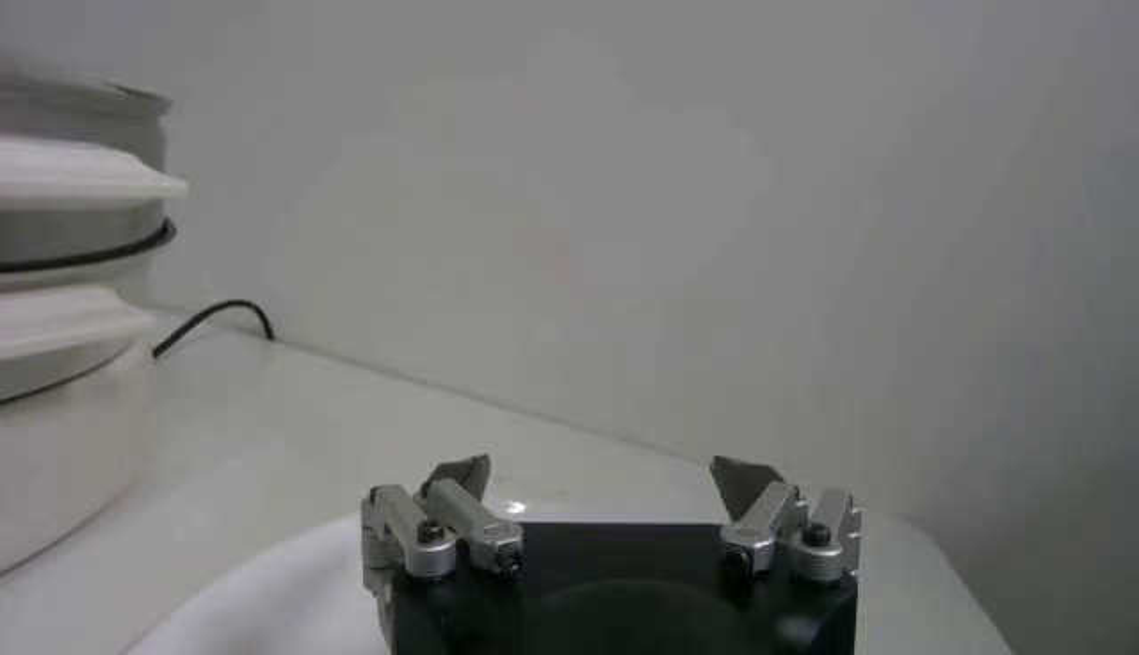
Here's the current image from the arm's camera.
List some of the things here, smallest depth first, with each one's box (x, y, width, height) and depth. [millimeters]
white stacked container: [0, 62, 185, 509], 211 mm
white plate: [130, 484, 879, 171], 277 mm

